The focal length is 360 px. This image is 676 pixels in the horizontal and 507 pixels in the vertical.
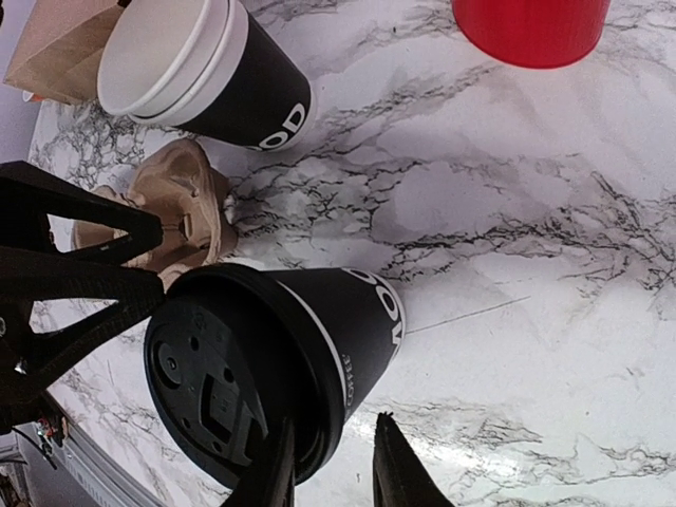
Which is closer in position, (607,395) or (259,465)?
(259,465)

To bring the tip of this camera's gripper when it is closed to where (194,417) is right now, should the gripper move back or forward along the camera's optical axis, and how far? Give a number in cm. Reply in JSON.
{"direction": "forward", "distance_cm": 2.2}

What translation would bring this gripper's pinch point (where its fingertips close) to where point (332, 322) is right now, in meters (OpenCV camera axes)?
(0.000, -0.028, 0.027)

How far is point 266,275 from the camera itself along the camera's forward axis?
11.7cm

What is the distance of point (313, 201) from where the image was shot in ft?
0.786

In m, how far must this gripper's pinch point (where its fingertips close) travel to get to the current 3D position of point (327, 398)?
0.011

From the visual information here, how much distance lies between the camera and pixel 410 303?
0.208 meters

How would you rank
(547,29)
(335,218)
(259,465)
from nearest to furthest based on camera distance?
(259,465) < (547,29) < (335,218)

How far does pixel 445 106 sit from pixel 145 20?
7.01 inches

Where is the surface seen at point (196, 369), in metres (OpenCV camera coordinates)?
(-0.044, 0.039, 0.111)

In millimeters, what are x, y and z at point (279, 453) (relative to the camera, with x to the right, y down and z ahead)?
(-11, 47, 74)

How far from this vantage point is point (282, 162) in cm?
25.2

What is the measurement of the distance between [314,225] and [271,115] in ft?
0.249

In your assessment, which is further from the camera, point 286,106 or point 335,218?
point 335,218

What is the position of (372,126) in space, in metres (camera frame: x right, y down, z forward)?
(0.028, -0.080, 0.224)

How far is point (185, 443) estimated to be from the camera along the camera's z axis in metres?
0.119

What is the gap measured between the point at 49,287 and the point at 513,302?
212 millimetres

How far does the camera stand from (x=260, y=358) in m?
0.099

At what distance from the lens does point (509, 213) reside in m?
0.187

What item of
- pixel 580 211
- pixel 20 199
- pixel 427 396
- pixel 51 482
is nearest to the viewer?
pixel 20 199

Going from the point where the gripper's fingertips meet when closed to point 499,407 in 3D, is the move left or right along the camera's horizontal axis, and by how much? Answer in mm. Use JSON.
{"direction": "right", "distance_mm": 97}

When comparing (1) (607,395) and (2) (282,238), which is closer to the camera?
(1) (607,395)

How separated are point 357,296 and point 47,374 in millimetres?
132

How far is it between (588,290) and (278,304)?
6.62 inches

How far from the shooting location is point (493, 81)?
0.192 metres

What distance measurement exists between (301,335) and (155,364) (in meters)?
0.065

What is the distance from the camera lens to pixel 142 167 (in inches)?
10.10
